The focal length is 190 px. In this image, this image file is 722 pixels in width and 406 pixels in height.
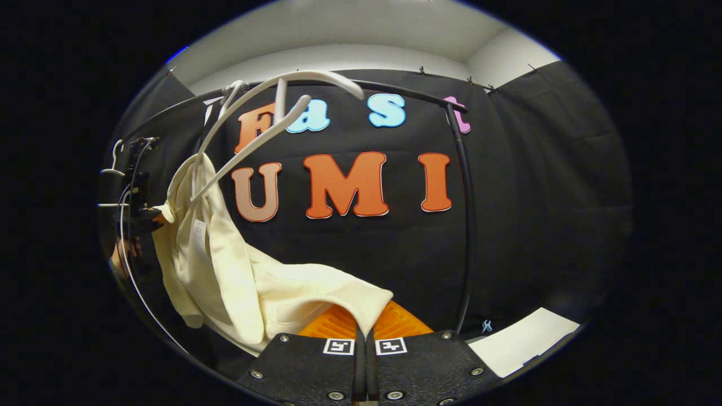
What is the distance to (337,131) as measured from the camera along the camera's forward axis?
0.820 meters

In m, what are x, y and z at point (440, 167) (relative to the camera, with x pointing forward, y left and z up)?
(0.856, -0.409, 0.238)

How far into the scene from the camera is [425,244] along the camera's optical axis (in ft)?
2.729

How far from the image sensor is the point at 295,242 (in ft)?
2.628

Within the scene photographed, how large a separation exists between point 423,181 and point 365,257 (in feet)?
1.645

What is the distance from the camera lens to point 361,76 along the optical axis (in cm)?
83.8

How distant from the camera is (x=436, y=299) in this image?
2.682ft

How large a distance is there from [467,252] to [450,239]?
2.002 ft

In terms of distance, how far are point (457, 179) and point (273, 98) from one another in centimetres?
117.4

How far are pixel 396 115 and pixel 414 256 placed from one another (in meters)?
0.829

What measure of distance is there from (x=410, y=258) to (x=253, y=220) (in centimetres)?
81.9

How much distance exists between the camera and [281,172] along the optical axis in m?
0.812

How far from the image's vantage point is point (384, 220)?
827 millimetres

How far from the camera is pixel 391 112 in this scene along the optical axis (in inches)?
32.39

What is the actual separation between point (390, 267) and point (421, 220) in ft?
0.967

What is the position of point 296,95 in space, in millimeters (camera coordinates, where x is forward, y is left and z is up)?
(788, 371, 721)

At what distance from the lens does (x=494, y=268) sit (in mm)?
838

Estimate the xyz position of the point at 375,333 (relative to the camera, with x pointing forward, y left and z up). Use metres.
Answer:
(0.078, -0.007, -0.081)
